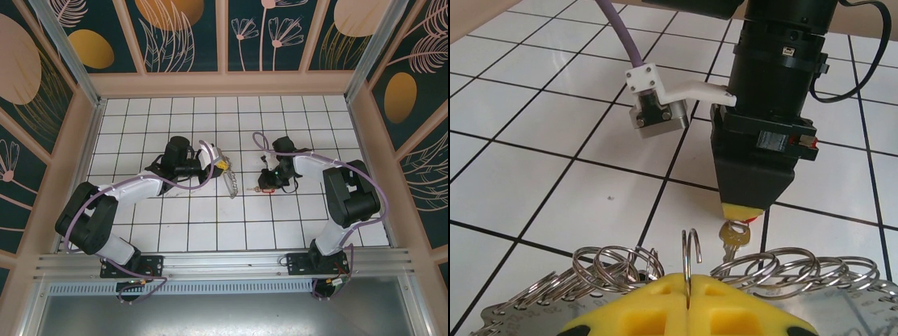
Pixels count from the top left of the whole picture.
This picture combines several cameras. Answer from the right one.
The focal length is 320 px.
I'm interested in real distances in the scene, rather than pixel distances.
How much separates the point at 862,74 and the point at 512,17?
581 millimetres

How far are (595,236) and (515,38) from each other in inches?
15.94

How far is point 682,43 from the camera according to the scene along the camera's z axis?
50.5cm

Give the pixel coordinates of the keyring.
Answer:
(692, 253)

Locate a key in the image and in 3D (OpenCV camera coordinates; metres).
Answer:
(732, 238), at (0.050, 0.060, 0.267)

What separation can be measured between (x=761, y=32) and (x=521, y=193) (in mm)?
251

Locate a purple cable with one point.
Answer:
(616, 19)

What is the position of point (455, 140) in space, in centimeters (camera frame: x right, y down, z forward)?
(-24.0, -3.1, 35.5)

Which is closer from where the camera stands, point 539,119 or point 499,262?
point 499,262

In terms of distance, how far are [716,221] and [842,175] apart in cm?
14.4

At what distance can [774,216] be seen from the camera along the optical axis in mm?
285

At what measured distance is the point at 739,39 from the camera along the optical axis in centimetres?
19.8

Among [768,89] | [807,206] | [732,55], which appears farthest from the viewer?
[732,55]

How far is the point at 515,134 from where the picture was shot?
0.362 metres

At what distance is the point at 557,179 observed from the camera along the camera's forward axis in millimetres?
317

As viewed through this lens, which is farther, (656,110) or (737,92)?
(656,110)

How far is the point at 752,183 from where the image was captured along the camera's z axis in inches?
8.85

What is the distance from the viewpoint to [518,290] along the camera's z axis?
0.242 metres

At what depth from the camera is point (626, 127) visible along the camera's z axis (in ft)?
1.207

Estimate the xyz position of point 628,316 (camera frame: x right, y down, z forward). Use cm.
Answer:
(-1.0, 3.4, 7.1)
